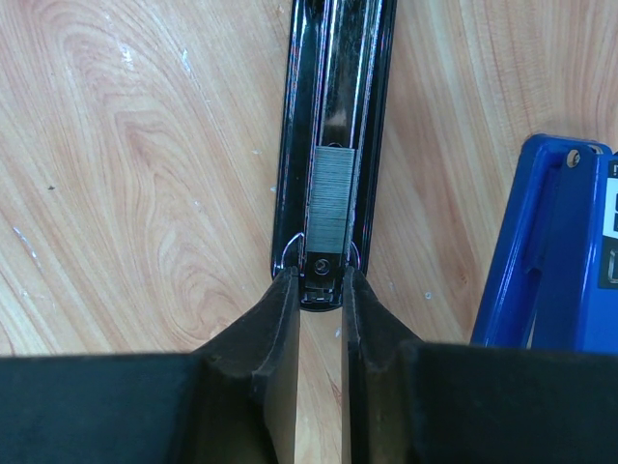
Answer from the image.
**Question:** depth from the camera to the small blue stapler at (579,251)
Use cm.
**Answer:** 12.7

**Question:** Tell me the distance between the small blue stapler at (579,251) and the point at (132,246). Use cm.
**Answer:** 15.3

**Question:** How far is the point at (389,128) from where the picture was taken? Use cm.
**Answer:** 14.9

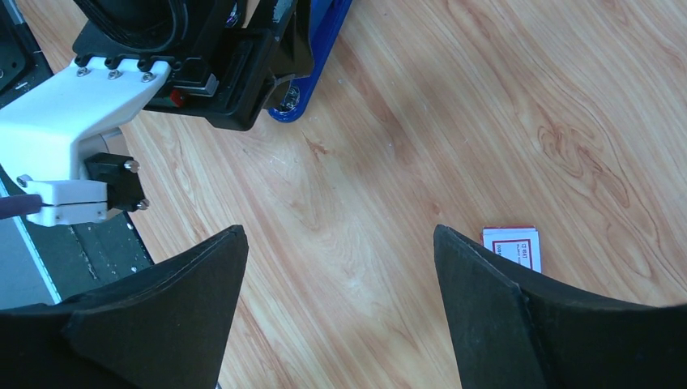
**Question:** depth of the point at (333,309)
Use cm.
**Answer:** 30.3

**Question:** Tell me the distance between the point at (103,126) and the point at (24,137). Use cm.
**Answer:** 2.8

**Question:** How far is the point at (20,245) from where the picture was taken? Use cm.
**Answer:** 38.2

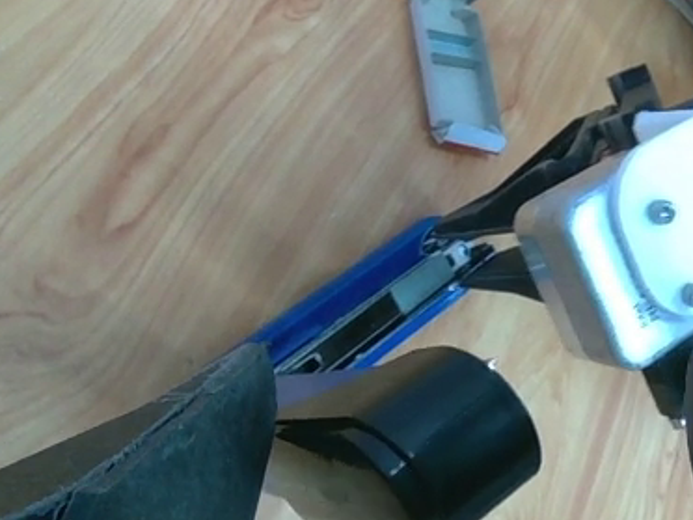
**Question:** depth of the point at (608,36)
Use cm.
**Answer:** 48.7

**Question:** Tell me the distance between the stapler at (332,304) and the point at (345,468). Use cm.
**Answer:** 16.1

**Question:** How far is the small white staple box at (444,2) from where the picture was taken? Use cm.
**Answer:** 38.9

